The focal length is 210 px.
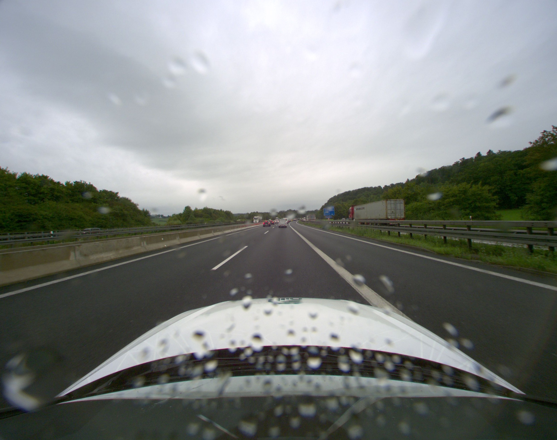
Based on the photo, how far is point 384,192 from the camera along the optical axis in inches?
2130

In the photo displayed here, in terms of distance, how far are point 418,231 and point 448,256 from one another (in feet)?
10.7

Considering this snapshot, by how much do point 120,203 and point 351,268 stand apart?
7680cm

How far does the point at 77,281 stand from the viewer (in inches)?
223

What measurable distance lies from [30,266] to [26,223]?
46.8 metres

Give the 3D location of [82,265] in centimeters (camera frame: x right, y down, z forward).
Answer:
(-700, 161, 730)

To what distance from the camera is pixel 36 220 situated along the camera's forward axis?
3706 centimetres

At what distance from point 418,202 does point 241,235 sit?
38.7 m

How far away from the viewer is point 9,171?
41554 millimetres

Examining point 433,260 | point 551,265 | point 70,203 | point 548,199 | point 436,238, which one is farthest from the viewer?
point 70,203

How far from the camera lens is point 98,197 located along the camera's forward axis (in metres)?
56.7

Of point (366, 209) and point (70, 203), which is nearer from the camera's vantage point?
point (366, 209)

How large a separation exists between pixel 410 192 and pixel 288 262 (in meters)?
44.3

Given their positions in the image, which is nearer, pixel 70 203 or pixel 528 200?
pixel 528 200

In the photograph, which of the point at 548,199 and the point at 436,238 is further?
the point at 548,199

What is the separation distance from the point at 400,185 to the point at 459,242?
49.6m

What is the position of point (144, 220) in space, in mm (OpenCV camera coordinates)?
(-43855, 709, 66024)

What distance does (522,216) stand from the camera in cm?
2159

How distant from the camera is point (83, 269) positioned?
709 centimetres

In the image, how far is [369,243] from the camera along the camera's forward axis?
1298cm

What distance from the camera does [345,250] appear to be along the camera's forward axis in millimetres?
10030

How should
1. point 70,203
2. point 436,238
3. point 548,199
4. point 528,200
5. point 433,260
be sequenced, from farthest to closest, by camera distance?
point 70,203 → point 528,200 → point 548,199 → point 436,238 → point 433,260

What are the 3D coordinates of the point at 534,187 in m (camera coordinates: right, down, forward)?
(24.79, -3.06, 20.53)
